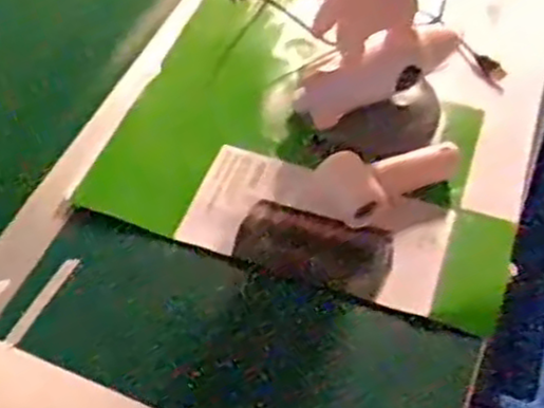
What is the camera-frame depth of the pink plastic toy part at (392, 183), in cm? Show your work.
Edge pixels: (332, 203), (450, 142)
Actual size across the view ≈ 11.2 cm
Size in the image = √((450 − 332)² + (203 − 142)²) = 133 px
Focal length ≈ 780 px
Depth = focal length × actual size ÷ size in the image = 780 × 11.2 ÷ 133 = 65.7 cm
